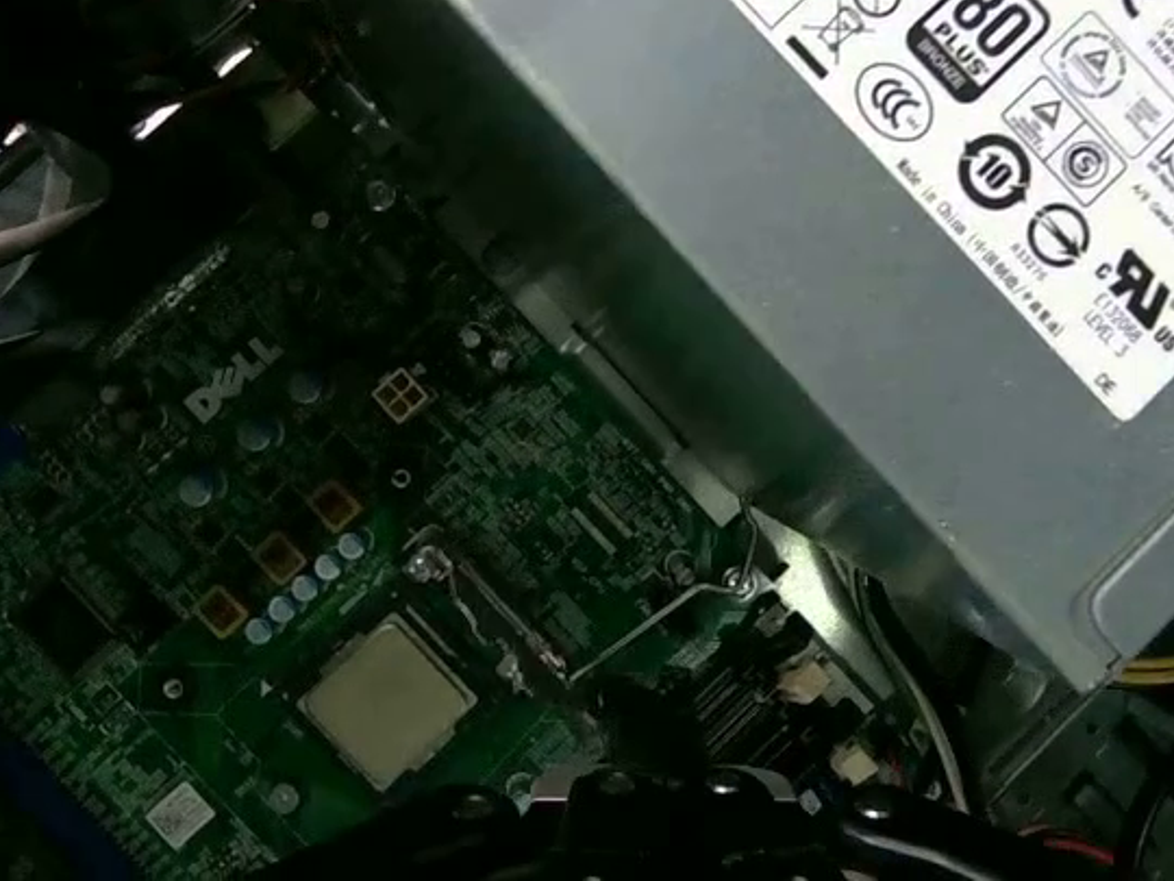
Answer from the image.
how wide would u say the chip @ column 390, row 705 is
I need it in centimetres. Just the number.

3.2

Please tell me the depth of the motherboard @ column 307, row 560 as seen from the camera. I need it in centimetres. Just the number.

21.0

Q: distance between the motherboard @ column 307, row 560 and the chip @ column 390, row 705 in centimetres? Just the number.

4.0

